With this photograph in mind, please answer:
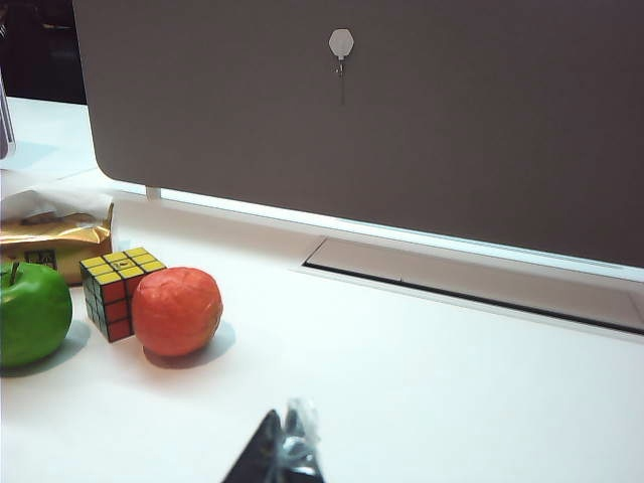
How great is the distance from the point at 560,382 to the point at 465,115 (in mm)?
317

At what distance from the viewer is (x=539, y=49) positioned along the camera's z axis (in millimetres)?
501

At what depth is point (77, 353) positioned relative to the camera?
383mm

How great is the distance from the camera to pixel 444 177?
0.58 meters

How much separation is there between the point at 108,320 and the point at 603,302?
507 mm

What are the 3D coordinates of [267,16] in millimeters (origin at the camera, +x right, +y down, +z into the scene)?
(-76, -282, 580)

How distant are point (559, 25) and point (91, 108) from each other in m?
0.66

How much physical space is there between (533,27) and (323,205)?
33.1cm

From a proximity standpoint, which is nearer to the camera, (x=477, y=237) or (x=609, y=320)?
(x=609, y=320)

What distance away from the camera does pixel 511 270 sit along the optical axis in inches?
22.63

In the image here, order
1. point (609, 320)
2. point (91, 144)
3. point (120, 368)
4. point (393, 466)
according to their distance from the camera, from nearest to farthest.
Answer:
point (393, 466) → point (120, 368) → point (609, 320) → point (91, 144)

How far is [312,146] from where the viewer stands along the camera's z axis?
24.63 inches

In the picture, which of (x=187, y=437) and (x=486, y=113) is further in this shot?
(x=486, y=113)

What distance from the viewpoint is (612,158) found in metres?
0.52

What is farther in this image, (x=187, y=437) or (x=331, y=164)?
(x=331, y=164)

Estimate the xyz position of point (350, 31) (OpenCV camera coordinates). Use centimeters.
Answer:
(2.8, -25.2, 55.5)

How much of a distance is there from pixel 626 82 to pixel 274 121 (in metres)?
0.42

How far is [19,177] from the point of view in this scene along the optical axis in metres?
0.82

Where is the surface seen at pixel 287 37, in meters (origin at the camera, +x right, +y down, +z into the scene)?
(-0.051, -0.256, 0.582)

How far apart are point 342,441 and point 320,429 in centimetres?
1.8

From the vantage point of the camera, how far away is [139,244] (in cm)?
59.0

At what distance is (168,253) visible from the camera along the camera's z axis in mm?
569

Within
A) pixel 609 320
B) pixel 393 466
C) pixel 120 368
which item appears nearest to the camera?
pixel 393 466
